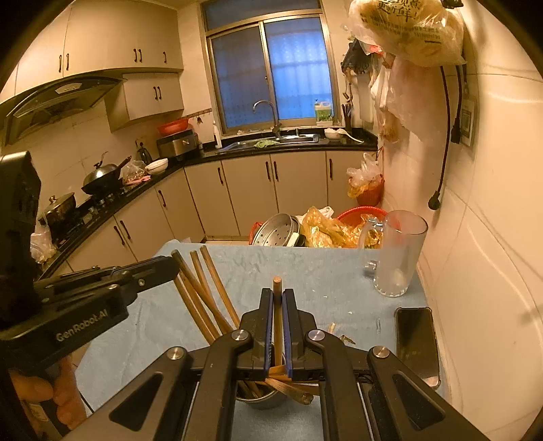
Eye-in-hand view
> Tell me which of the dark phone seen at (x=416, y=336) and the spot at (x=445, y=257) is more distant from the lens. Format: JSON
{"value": "spot at (x=445, y=257)"}
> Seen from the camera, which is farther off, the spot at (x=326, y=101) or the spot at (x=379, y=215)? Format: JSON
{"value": "spot at (x=326, y=101)"}
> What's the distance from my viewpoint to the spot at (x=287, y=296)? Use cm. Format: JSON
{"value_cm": 11.3}
